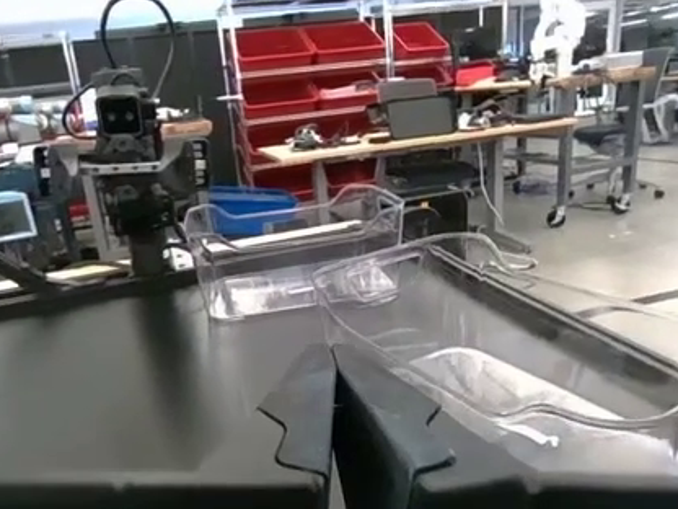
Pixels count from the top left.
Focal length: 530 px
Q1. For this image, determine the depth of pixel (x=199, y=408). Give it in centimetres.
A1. 42 centimetres

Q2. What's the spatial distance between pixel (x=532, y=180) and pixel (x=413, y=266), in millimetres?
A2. 3750 millimetres

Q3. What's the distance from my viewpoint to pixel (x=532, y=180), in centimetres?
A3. 418 centimetres

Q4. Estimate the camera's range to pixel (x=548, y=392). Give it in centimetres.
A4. 42 centimetres

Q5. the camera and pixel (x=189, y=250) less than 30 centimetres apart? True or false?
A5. False

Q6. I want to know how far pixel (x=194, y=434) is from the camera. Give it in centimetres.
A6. 39 centimetres

